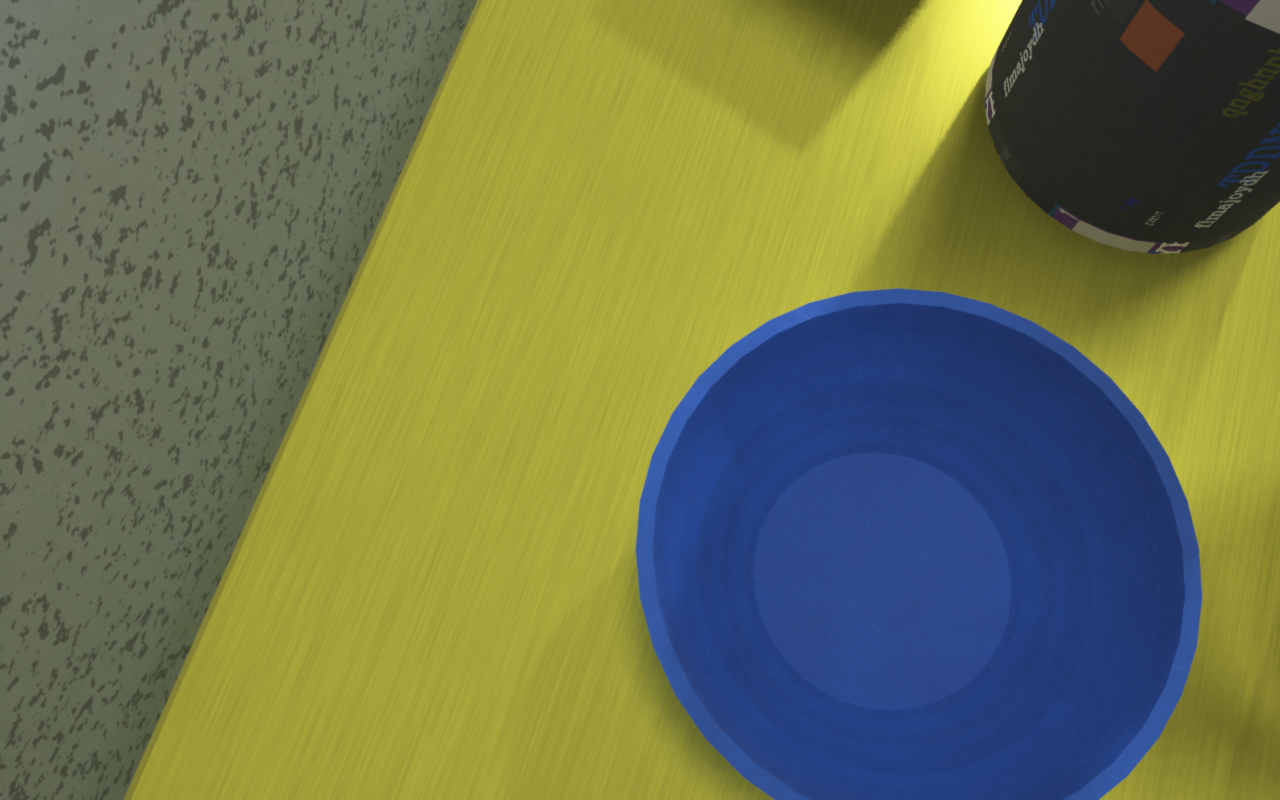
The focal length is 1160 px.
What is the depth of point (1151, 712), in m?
0.198
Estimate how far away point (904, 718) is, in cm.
22.5
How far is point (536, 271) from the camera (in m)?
0.259
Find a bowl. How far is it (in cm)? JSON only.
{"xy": [918, 558], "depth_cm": 23.6}
